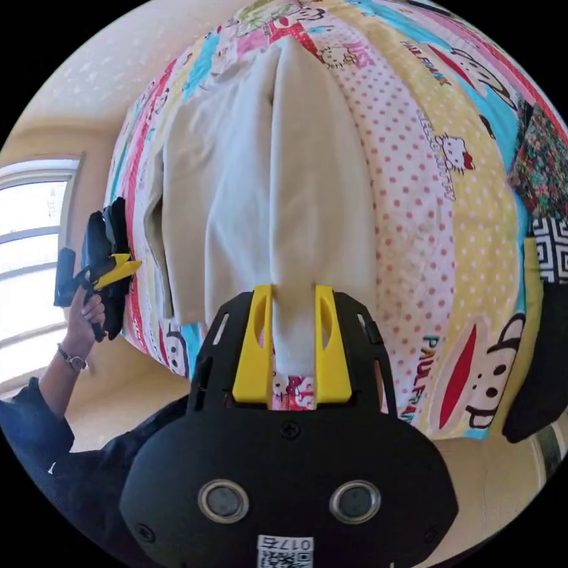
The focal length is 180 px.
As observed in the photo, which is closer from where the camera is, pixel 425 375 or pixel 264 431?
pixel 264 431

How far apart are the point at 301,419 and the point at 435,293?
0.644 feet

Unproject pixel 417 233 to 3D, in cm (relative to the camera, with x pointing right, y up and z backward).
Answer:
(14.2, 5.6, -15.7)

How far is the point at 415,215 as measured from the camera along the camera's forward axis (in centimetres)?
15.4

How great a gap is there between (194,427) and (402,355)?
0.708ft

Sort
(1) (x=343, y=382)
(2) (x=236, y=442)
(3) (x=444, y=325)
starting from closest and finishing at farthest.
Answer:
(2) (x=236, y=442), (1) (x=343, y=382), (3) (x=444, y=325)

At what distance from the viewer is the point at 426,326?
160 millimetres

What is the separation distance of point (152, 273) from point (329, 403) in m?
0.497

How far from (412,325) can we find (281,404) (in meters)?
0.215

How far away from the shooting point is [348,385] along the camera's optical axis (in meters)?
0.060

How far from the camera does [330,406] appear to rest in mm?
56

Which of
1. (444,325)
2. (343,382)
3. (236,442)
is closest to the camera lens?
(236,442)

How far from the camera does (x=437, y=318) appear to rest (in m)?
0.154

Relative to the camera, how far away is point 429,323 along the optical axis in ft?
0.520

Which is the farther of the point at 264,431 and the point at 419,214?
the point at 419,214

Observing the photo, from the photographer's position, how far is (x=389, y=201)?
16.4 cm

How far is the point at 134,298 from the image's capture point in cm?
48.5

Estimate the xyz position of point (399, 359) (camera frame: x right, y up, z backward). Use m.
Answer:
(0.136, -0.088, -0.175)

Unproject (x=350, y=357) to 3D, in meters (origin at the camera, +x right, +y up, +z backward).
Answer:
(0.028, -0.031, -0.070)

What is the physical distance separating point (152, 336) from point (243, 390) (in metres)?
0.531

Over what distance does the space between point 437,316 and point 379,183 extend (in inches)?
6.33

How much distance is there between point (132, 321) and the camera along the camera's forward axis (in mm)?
527

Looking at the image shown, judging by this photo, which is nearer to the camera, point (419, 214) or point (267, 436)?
point (267, 436)
